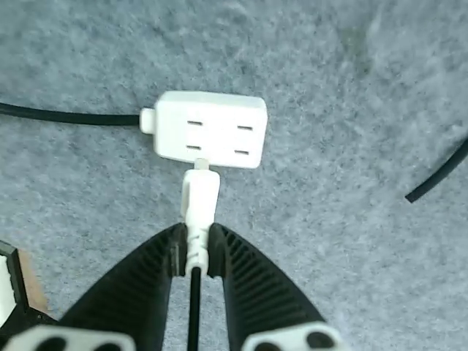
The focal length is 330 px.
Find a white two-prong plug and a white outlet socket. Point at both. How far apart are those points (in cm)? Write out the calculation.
White two-prong plug: pixel (199, 194), depth ≈ 13.3 cm
White outlet socket: pixel (208, 134), depth ≈ 16.2 cm
Difference across the image ≈ 2.7 cm
Depth difference = 16.2 − 13.3 = 2.9 cm
Straight-line distance = √(difference across the image² + depth difference²) = √(2.7² + 2.9²) = 4.0 cm
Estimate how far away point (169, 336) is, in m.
0.26
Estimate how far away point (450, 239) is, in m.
0.21
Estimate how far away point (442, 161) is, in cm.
18.1
